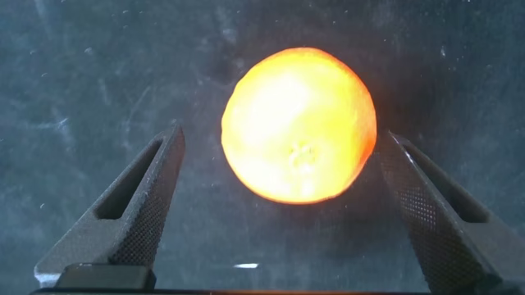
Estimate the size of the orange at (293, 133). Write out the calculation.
Physical span ≈ 6.8 cm
Edge pixels: (255, 191), (341, 63)
Apparent span = √((341 - 255)² + (191 - 63)²) = 154 px
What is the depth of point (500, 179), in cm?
17.4
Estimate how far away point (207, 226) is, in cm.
20.1
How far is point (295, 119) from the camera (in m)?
0.10
